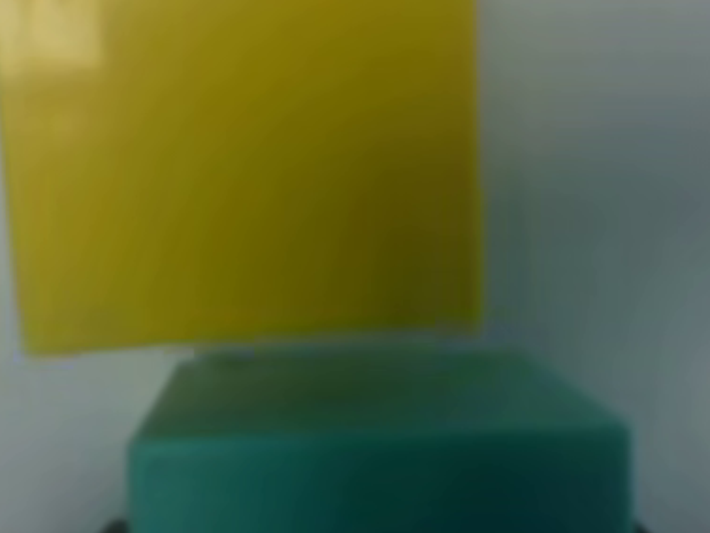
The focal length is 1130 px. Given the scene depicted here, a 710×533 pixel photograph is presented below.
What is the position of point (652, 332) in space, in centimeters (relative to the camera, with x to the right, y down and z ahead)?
(3.6, 0.8, 14.0)

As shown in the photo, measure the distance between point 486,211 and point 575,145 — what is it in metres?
0.013

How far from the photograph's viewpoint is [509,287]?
0.137 meters

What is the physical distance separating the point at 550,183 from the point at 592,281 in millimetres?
13

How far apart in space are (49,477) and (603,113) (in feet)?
0.253

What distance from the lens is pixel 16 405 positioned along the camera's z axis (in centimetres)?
12.8

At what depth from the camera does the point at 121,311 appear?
10.7 cm

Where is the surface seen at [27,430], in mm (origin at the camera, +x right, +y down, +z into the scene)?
(-37, 19, 128)

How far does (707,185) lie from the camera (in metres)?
0.138

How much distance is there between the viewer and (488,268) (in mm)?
136

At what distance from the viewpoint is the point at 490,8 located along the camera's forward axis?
132 mm

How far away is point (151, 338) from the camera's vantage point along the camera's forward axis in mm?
108

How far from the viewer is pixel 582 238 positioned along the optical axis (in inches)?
5.41

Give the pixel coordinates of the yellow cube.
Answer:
(230, 91)
